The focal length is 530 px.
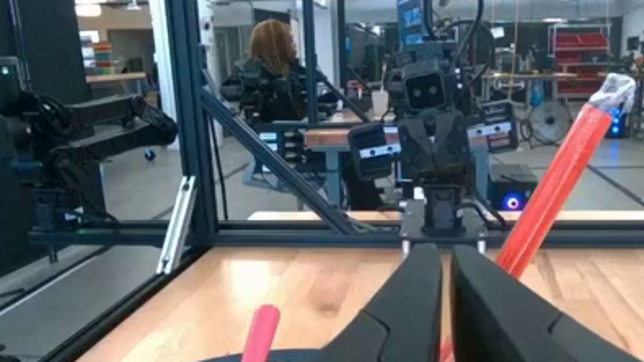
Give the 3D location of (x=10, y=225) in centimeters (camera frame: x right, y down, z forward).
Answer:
(-157.4, 23.2, 292.4)

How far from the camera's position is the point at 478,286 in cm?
8.3

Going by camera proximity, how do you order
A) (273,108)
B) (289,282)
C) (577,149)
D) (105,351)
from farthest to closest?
(273,108) → (289,282) → (105,351) → (577,149)

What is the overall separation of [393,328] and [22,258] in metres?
3.34

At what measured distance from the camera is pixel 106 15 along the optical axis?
4512 mm

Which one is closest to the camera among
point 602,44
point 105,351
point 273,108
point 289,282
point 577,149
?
point 577,149

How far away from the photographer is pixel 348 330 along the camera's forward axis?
69mm

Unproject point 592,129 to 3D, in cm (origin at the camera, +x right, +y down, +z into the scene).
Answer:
(5.4, -1.0, 9.9)

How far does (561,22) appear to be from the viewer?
4.19 metres

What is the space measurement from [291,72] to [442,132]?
235.4 centimetres

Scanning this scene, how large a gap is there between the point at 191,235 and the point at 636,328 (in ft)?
2.06

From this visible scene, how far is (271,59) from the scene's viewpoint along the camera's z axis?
285.9 centimetres

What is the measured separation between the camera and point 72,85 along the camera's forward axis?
3.03 metres

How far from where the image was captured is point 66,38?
2996 mm

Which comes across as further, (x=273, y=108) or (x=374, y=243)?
(x=273, y=108)

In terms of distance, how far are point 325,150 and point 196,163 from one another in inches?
58.51

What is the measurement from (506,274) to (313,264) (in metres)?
0.68

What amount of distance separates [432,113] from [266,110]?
86.17 inches

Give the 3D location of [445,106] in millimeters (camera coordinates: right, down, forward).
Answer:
(140, -83, 579)

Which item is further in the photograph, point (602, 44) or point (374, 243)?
point (602, 44)

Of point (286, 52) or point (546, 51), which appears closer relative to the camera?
point (286, 52)

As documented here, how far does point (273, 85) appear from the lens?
8.916 ft

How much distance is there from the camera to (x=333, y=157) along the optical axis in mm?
2286
